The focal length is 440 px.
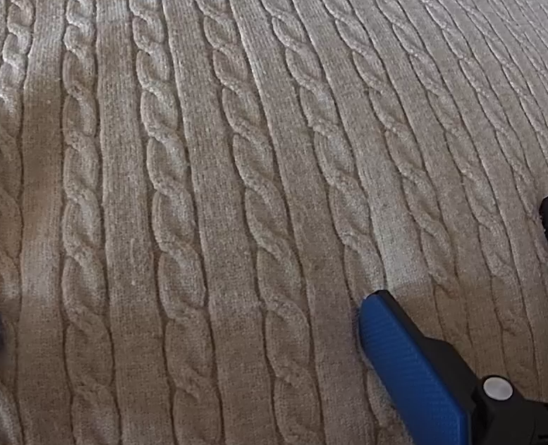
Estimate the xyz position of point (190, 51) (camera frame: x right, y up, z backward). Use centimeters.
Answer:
(-2.8, 6.0, -14.1)

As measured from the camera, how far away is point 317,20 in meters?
0.160

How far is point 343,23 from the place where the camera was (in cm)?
16.2

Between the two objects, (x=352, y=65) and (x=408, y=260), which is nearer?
(x=408, y=260)

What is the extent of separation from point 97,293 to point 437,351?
8.4 centimetres

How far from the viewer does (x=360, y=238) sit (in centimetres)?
12.7

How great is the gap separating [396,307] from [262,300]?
3.5 centimetres

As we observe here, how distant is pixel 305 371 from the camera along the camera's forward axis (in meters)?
0.109

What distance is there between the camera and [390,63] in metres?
0.157

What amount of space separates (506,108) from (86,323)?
0.176 m

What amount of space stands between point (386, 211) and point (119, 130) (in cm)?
8.6

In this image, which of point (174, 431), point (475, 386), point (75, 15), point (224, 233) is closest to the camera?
point (475, 386)

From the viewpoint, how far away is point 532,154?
155 mm

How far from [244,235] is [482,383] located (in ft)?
0.240

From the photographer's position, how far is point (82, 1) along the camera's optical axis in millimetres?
145

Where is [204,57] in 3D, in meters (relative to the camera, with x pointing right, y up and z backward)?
(-0.023, 0.057, -0.141)

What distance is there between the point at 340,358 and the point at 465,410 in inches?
1.81

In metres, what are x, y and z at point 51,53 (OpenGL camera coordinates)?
(-0.077, 0.059, -0.129)

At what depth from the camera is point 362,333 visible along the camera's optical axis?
113mm

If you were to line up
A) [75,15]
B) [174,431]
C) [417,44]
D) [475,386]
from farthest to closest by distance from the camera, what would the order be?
[417,44] → [75,15] → [174,431] → [475,386]

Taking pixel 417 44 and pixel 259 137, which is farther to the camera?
pixel 417 44

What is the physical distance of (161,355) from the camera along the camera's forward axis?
0.103 metres
